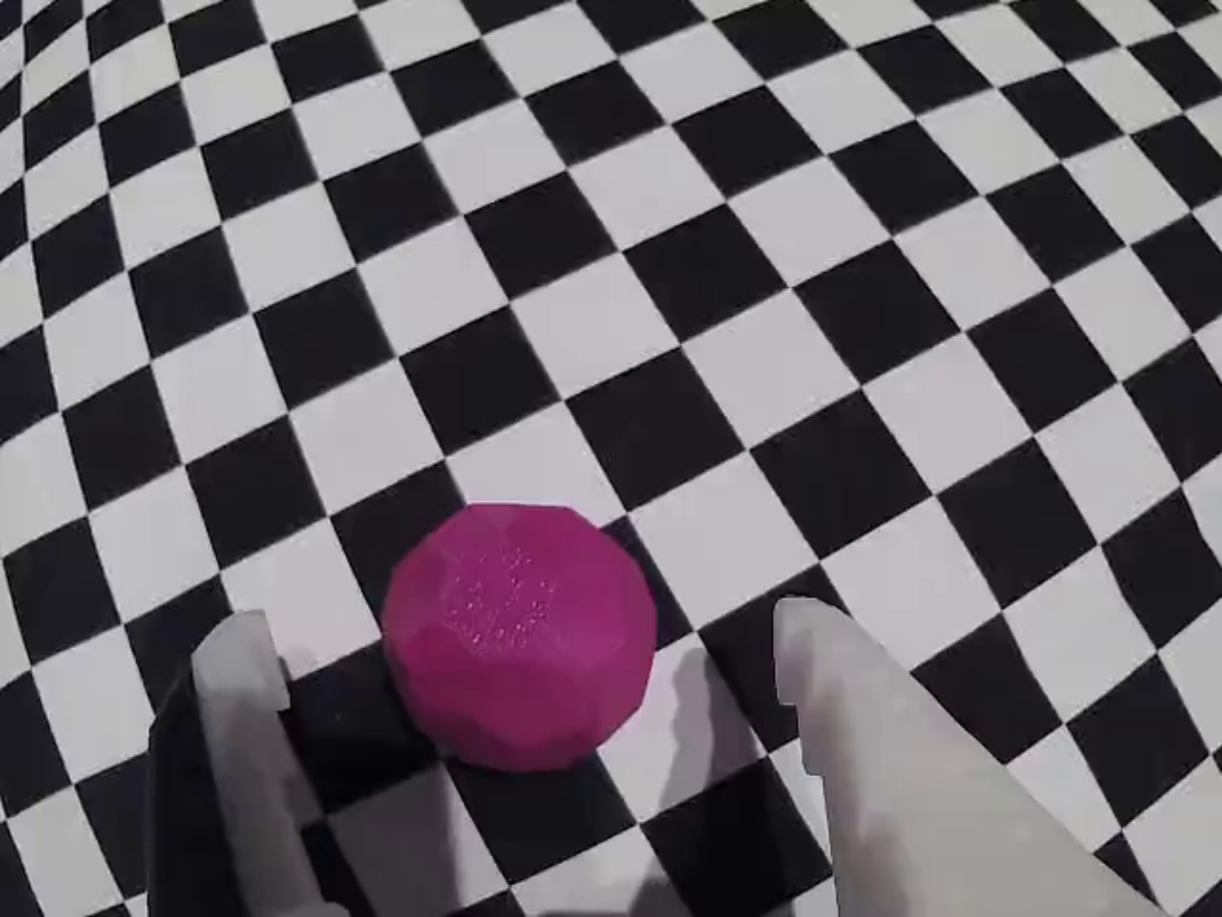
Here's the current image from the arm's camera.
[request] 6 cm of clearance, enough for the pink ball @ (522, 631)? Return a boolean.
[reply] True
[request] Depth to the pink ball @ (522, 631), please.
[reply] 0.113 m.
